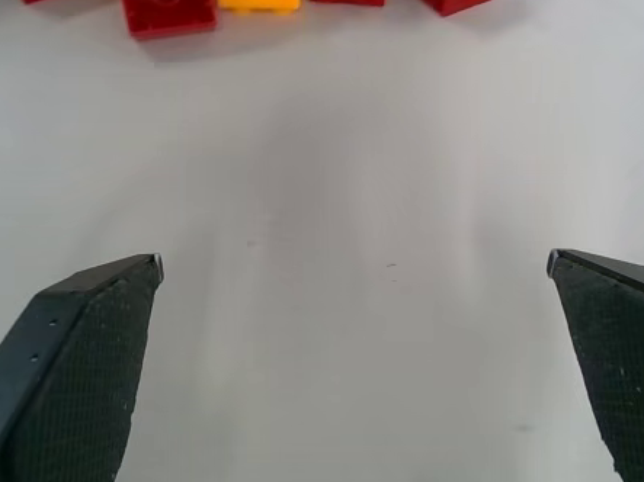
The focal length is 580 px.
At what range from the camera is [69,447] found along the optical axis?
0.067 meters

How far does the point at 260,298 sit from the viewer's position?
0.152 m

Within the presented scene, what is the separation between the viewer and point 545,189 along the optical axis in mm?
180

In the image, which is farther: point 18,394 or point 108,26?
point 108,26

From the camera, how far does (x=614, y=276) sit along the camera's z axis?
8.4cm

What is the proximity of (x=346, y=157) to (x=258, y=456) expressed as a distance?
0.310 ft

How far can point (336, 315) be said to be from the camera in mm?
151

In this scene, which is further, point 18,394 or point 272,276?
point 272,276

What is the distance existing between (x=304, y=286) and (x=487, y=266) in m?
0.053

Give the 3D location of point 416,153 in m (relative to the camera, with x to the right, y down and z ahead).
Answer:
(0.031, -0.029, 0.185)

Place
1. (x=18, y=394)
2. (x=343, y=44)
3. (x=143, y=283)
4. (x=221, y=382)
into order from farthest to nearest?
1. (x=343, y=44)
2. (x=221, y=382)
3. (x=143, y=283)
4. (x=18, y=394)

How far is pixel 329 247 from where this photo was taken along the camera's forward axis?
0.163m

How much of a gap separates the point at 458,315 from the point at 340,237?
0.039 metres

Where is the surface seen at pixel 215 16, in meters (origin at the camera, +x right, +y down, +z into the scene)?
(-0.039, -0.082, 0.206)

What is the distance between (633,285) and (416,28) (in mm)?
171

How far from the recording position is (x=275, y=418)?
13.4 cm

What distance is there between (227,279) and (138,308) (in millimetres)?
63

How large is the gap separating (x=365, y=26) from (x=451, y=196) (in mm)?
88

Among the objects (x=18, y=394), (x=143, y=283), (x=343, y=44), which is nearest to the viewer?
(x=18, y=394)

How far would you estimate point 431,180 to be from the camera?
179 mm

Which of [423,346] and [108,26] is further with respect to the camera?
[108,26]

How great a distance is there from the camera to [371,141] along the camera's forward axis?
0.187 meters

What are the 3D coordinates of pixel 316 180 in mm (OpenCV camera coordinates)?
(-2, -19, 176)
